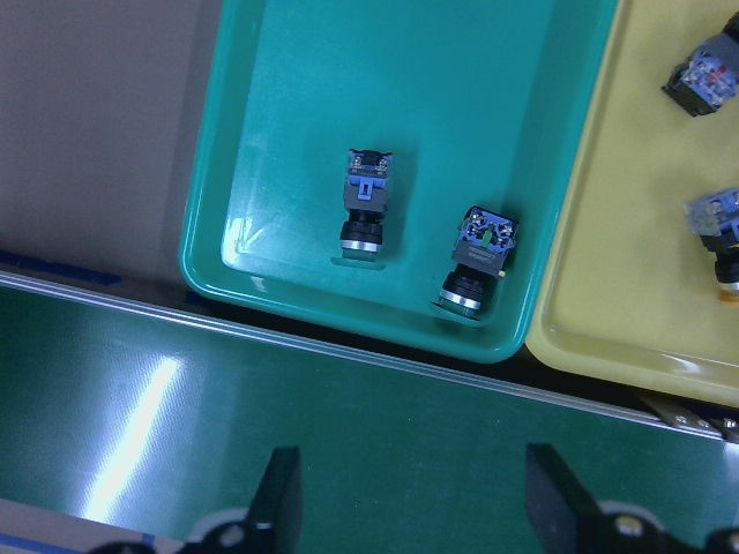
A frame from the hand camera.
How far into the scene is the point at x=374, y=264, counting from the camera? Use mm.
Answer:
about 395 millimetres
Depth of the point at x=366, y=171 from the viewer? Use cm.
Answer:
about 35.1 centimetres
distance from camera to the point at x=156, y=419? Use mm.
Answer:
about 351 millimetres
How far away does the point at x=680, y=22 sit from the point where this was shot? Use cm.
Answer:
about 36.2 centimetres
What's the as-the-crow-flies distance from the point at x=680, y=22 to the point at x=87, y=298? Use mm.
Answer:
about 436 millimetres
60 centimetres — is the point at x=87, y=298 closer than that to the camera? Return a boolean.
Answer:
true
